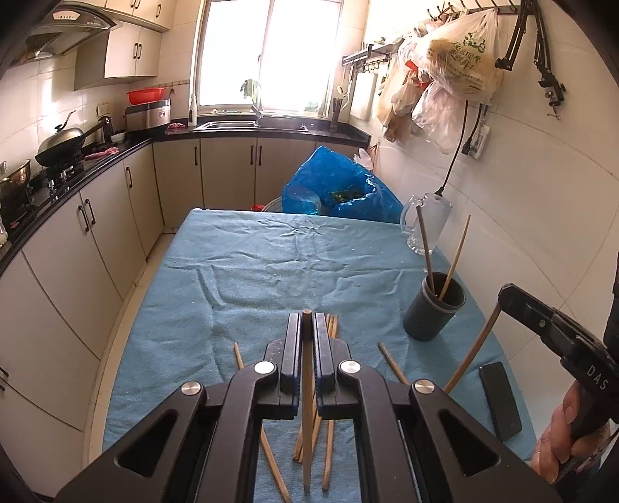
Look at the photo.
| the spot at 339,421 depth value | 25.4 centimeters |
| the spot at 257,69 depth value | 146.8 centimeters |
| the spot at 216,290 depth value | 39.8 centimeters |
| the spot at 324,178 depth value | 85.5 centimeters |
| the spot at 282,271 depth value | 46.4 centimeters |
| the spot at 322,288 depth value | 44.1 centimeters |
